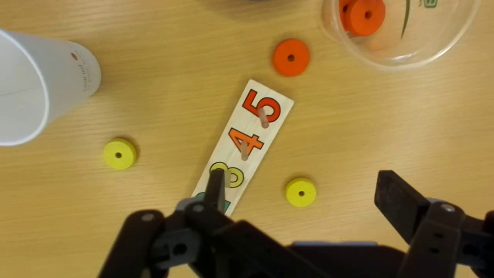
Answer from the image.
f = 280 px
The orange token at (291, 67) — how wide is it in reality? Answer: about 1.5 inches
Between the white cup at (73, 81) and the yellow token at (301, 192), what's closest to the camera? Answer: the white cup
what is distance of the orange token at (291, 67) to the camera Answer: about 11.5 inches
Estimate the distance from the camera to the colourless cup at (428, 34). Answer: about 11.4 inches
